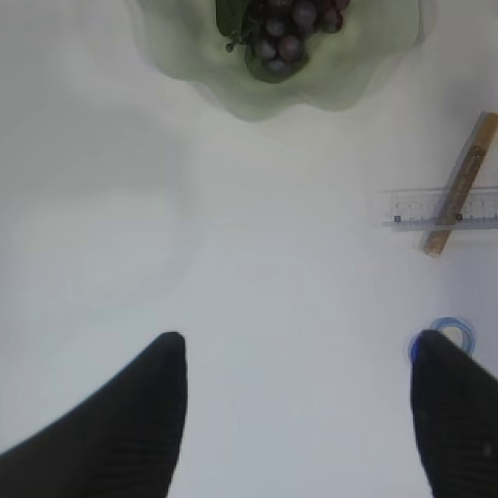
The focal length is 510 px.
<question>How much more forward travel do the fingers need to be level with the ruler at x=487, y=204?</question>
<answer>The ruler at x=487, y=204: 0.306 metres.</answer>
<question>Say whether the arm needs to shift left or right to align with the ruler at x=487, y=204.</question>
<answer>Easy: right.</answer>
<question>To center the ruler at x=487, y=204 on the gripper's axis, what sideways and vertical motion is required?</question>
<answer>It's 0.159 metres to the right and 0.059 metres down in the gripper's frame.</answer>
